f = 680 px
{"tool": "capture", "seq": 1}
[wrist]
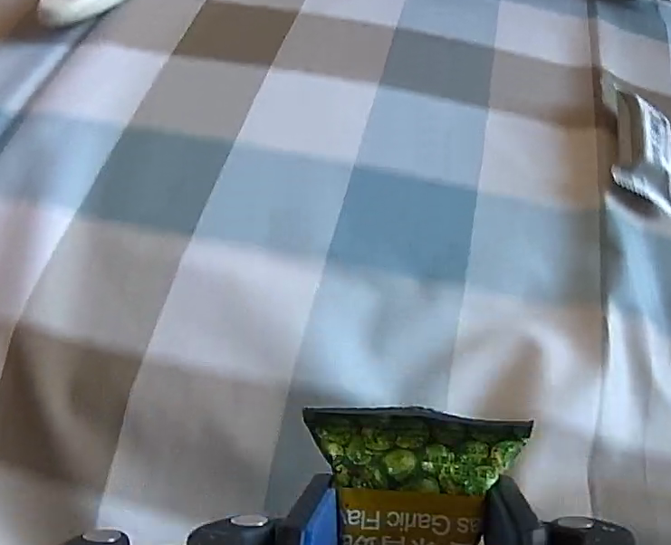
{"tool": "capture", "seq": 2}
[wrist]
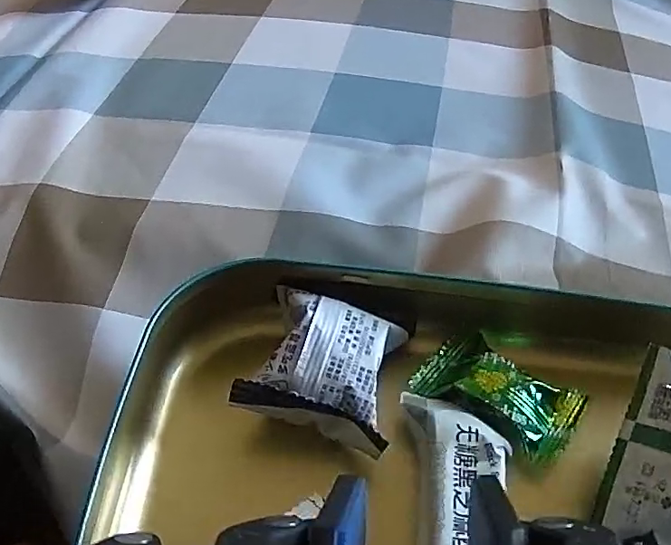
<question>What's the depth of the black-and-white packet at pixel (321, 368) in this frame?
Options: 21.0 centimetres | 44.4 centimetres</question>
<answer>21.0 centimetres</answer>
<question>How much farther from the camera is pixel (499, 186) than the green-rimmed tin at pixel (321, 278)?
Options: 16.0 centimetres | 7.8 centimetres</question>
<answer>7.8 centimetres</answer>
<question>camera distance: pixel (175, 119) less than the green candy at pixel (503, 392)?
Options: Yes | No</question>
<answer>No</answer>
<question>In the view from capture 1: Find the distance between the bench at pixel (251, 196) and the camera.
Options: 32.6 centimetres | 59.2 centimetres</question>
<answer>32.6 centimetres</answer>
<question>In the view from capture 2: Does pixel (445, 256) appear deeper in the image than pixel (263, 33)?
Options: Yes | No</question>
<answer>No</answer>
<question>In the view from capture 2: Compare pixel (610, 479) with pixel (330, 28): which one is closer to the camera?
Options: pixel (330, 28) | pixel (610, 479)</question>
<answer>pixel (610, 479)</answer>
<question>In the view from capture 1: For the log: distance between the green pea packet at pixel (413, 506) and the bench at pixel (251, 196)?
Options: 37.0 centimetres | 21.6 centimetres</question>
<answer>21.6 centimetres</answer>
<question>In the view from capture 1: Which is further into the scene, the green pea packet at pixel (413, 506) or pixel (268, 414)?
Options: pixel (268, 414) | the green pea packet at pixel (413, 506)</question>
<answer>pixel (268, 414)</answer>
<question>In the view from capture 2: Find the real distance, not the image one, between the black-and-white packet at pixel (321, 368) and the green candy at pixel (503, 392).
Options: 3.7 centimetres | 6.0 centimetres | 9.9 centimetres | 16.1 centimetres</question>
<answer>6.0 centimetres</answer>
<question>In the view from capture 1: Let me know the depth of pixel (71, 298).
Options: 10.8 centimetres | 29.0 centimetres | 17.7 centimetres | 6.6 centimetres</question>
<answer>29.0 centimetres</answer>
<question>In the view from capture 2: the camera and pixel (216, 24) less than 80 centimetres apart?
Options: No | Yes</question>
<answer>Yes</answer>
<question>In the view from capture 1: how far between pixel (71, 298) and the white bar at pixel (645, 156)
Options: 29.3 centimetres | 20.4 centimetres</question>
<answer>29.3 centimetres</answer>
